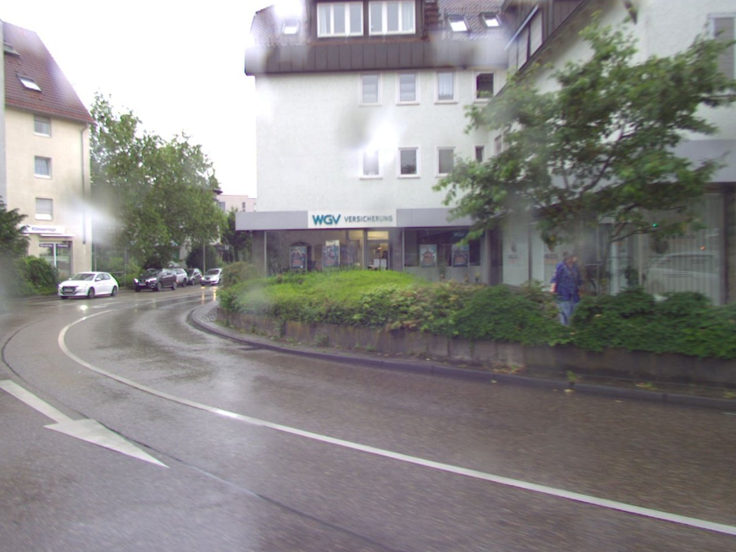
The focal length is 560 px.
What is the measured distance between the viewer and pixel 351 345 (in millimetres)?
10453

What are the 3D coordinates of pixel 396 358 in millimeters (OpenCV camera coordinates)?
(458, 1350, 9552)

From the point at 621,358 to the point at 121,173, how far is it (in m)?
42.7

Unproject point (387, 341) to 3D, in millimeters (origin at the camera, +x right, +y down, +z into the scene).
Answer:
(326, 1114, 9851)

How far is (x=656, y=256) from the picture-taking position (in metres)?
12.2

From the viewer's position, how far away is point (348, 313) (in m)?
10.6

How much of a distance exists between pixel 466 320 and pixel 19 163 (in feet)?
113

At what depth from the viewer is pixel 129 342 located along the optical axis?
13109 mm

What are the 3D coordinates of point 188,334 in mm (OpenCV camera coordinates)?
(-5090, 1625, 15469)

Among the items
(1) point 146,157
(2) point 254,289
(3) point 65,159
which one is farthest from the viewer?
(1) point 146,157

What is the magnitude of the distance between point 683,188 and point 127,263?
3937 centimetres

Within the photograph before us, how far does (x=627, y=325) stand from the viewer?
7.40m

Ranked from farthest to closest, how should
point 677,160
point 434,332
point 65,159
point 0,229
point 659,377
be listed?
point 65,159, point 0,229, point 434,332, point 659,377, point 677,160

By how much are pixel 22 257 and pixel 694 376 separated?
1174 inches

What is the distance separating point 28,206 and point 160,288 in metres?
9.87

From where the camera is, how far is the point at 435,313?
927 centimetres

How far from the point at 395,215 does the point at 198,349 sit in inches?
418

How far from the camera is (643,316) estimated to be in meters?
7.46

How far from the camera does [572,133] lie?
7.58m

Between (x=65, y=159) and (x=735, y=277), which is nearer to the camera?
(x=735, y=277)

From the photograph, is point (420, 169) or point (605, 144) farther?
point (420, 169)

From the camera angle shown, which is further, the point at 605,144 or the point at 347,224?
the point at 347,224

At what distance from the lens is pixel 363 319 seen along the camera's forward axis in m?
10.3
